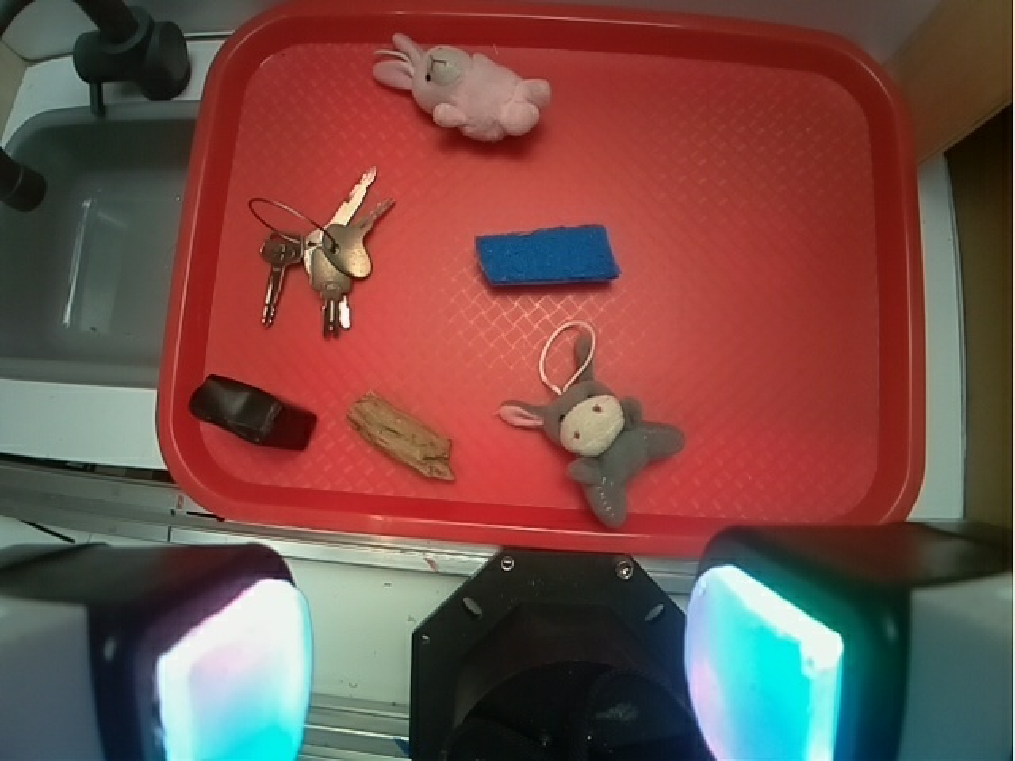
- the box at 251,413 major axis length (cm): 6.1
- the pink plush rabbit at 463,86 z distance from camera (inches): 10.6
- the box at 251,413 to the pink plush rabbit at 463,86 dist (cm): 19.8
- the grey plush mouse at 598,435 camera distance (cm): 24.1
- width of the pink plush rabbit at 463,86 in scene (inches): 1.7
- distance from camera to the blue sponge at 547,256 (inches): 10.6
